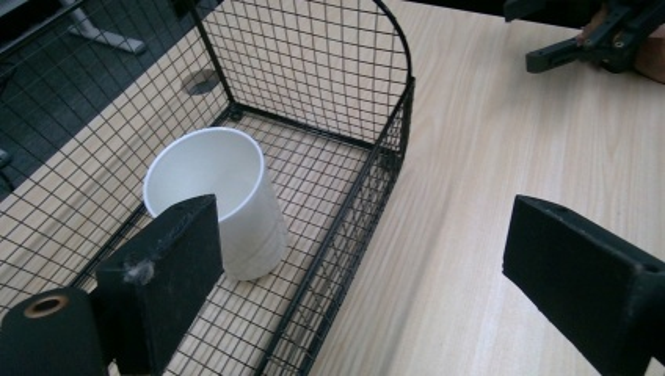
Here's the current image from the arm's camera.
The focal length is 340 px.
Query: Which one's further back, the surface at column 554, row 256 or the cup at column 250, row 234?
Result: Between the surface at column 554, row 256 and the cup at column 250, row 234, the object deeper in the scene is the cup at column 250, row 234.
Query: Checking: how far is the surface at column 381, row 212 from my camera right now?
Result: Seen from the camera, the surface at column 381, row 212 lies at a depth of 12.0 inches.
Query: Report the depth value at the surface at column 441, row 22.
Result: The distance from the camera to the surface at column 441, row 22 is 18.0 inches.
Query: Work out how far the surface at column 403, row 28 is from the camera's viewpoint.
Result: From the lens, the surface at column 403, row 28 is about 18.0 inches away.
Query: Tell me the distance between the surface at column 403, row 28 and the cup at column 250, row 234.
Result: The segment joining the surface at column 403, row 28 and the cup at column 250, row 234 has a length of 14.9 inches.
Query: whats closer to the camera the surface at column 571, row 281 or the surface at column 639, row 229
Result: From the camera's viewpoint, the closer of the surface at column 571, row 281 and the surface at column 639, row 229 is the surface at column 571, row 281.
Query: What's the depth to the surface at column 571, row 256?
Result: The surface at column 571, row 256 sits 2.9 inches from the camera.
